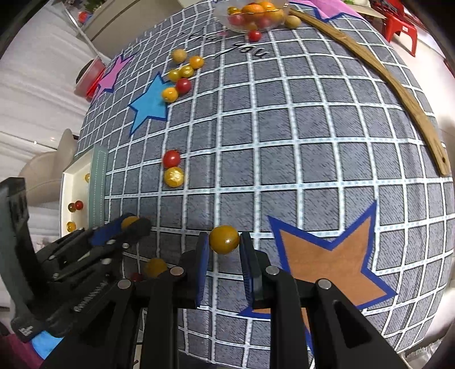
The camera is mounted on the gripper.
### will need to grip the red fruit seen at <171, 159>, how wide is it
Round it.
roughly 2 centimetres

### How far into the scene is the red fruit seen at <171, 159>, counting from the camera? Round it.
roughly 18 centimetres

